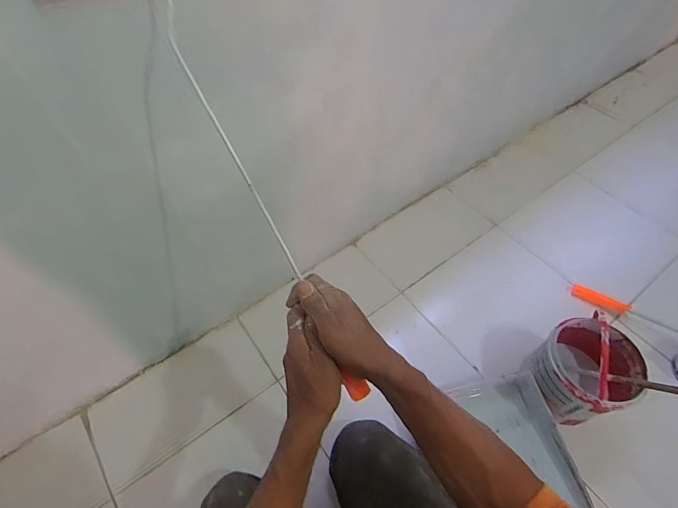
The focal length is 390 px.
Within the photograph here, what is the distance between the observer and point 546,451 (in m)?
0.81

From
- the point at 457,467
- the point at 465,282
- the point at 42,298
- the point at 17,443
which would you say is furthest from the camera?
the point at 465,282

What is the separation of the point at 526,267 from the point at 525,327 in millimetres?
183

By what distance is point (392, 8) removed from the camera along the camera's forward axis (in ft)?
2.41

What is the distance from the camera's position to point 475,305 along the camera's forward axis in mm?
1063

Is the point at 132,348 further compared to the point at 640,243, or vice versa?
the point at 640,243

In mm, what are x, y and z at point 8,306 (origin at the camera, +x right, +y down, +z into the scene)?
(-599, 95, 703)

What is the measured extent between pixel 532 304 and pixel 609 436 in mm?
336

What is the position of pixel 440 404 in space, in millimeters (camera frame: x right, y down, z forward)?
(112, 165, 425)

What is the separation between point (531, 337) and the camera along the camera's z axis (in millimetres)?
1001

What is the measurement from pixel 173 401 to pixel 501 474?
2.522 feet

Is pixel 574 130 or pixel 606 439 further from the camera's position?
pixel 574 130

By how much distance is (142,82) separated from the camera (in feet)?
1.72

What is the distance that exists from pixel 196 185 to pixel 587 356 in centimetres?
96.4

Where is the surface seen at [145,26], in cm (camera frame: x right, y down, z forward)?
(-24.0, -28.2, 48.1)

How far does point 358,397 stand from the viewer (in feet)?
1.58

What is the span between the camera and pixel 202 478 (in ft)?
2.71

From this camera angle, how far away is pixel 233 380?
92.9 cm

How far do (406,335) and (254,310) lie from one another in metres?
0.40

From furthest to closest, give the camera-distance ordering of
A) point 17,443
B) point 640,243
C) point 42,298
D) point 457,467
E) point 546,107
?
point 546,107
point 640,243
point 17,443
point 42,298
point 457,467

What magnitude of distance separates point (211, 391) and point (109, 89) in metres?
0.68

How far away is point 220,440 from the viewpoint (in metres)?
0.86

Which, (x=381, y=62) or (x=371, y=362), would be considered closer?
(x=371, y=362)
